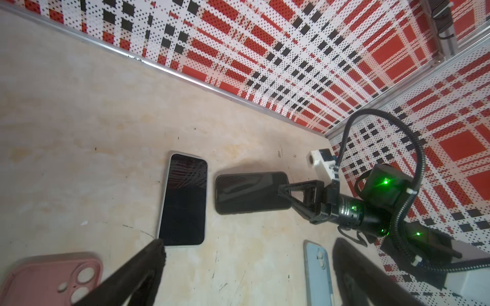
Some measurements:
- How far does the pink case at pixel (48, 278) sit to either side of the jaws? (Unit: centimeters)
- 21.0cm left, roughly.
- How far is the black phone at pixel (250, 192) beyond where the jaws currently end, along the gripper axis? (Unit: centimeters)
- 24.2cm from the fingertips.
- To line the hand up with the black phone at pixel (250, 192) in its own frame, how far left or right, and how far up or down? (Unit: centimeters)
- It's 0.8cm right and 15.9cm down in the gripper's frame.
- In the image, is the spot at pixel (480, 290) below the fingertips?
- Yes.
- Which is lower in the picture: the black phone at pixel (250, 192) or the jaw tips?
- In the picture, the jaw tips appear lower than the black phone at pixel (250, 192).
